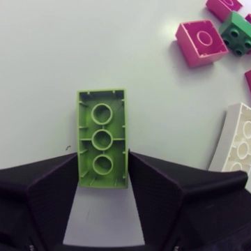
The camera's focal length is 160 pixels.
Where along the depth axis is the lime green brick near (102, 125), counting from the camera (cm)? 9.9 centimetres
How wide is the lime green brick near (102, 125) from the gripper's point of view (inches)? 1.2 inches
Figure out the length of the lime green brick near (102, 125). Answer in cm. 6.2 centimetres
